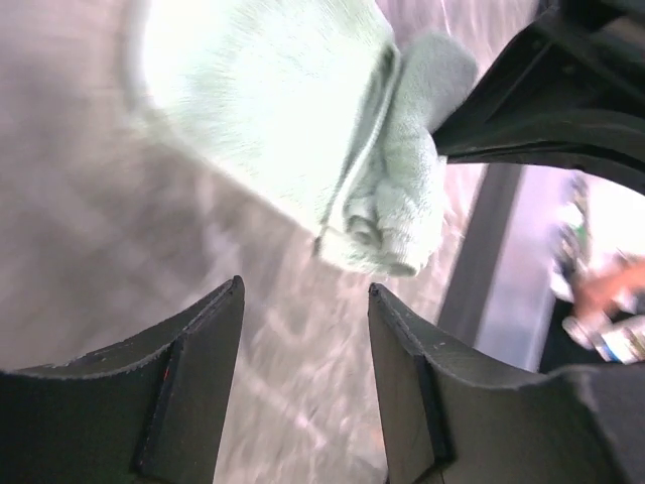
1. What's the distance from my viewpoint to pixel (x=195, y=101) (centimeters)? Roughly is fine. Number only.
15
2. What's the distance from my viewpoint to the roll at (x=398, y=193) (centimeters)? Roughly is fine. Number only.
21
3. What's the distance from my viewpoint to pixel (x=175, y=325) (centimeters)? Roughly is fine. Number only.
10
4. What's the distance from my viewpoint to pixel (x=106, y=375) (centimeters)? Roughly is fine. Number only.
6
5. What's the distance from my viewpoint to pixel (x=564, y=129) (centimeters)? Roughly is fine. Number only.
16
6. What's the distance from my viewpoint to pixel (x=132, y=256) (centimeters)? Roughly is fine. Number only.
14
